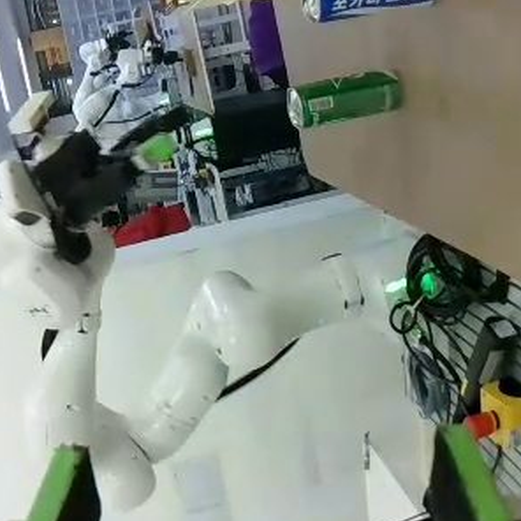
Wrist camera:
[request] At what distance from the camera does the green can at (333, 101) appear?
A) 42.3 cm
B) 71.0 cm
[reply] B) 71.0 cm
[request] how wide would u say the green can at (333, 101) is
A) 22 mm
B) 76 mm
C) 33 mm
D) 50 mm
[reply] D) 50 mm
